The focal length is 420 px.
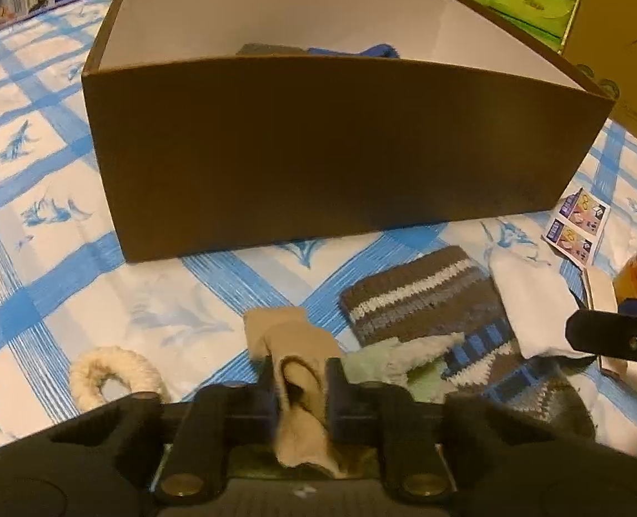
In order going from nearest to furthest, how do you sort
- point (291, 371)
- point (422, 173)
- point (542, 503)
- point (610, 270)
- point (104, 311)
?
1. point (542, 503)
2. point (291, 371)
3. point (104, 311)
4. point (422, 173)
5. point (610, 270)

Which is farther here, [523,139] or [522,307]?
[523,139]

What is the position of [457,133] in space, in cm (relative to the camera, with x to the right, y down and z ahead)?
(7.9, -7.1, 21.9)

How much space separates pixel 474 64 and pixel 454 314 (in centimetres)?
30.5

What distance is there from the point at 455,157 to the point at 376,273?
8.6 centimetres

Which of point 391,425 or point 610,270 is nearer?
point 391,425

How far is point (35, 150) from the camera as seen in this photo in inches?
10.87

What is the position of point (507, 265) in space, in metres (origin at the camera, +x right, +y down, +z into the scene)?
(0.110, 0.004, 0.224)

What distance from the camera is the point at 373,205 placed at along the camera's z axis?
0.246m

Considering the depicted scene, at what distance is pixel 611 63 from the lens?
1.540 ft

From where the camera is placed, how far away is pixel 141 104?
15.2 centimetres

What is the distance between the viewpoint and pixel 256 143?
0.611 ft

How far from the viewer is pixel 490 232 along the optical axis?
28.5cm

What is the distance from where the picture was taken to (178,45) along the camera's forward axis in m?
0.345

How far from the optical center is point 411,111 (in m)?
0.197

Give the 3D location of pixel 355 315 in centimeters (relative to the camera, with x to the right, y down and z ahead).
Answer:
(1.9, 2.9, 21.1)

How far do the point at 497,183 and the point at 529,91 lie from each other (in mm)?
76

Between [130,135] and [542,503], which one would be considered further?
[130,135]

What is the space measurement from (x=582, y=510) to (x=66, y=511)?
0.252 feet

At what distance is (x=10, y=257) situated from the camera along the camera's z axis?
20.8 centimetres

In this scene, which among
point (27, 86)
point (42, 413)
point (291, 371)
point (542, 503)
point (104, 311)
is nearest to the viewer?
point (542, 503)

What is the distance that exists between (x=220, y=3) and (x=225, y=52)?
0.178 ft

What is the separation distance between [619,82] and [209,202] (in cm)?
64.2
